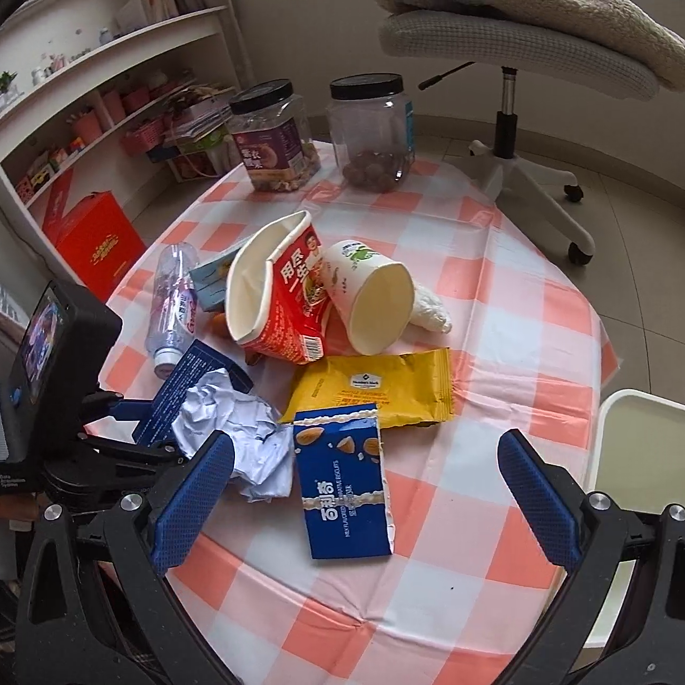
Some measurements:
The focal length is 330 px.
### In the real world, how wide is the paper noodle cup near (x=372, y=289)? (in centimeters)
6.0 centimeters

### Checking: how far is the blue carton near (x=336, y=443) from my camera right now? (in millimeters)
197 millimeters

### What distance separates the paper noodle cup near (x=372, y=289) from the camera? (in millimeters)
229 millimeters

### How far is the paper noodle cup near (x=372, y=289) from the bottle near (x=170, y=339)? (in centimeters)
19.6 centimeters

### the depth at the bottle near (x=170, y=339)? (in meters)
0.267 meters

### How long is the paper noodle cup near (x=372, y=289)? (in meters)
0.093 meters

